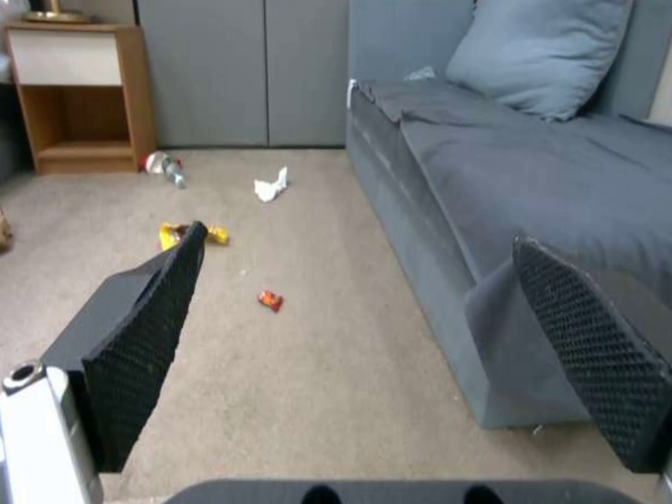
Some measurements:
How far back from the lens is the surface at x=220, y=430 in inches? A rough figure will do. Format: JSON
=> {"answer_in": 23}
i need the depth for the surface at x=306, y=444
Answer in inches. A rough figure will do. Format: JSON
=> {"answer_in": 22}
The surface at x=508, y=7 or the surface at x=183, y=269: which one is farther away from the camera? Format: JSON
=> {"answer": "surface at x=508, y=7"}
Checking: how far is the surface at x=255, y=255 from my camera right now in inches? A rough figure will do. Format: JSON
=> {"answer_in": 40}
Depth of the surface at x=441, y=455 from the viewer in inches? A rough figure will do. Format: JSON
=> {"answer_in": 22}
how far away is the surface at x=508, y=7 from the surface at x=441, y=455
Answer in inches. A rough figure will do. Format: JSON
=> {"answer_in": 44}
